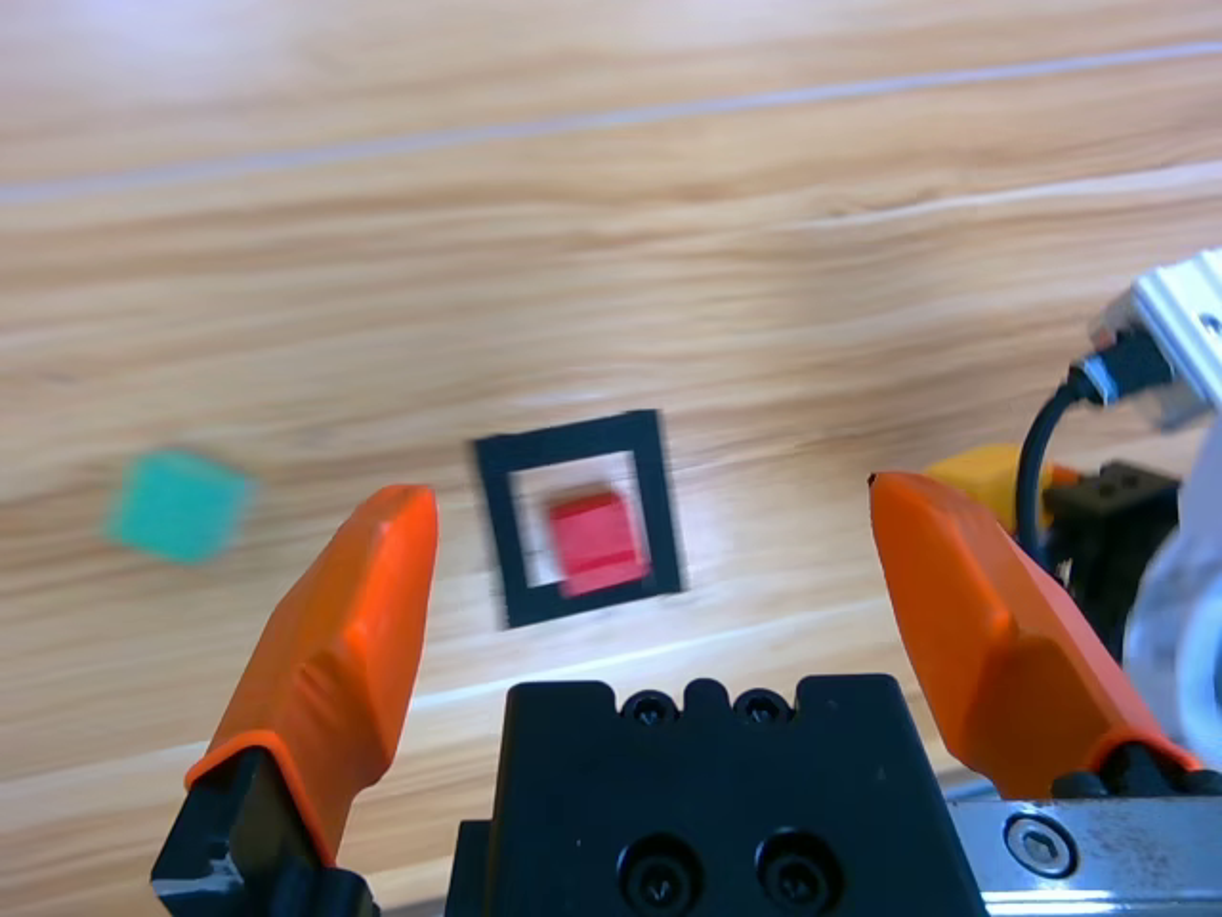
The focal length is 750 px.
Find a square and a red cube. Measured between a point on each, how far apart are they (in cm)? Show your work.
Square: pixel (503, 457), depth: about 39.3 cm
Red cube: pixel (592, 526), depth: about 38.2 cm
Gap in the image plane: about 5.9 cm
Depth gap = 39.3 - 38.2 = 1.1 cm
Straight-line distance = sqrt(gap in the image plane^2 + depth gap^2) = sqrt(5.9^2 + 1.1^2) = 6.0 cm
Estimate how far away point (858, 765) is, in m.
0.072
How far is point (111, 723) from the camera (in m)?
0.378
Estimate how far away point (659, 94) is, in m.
0.388
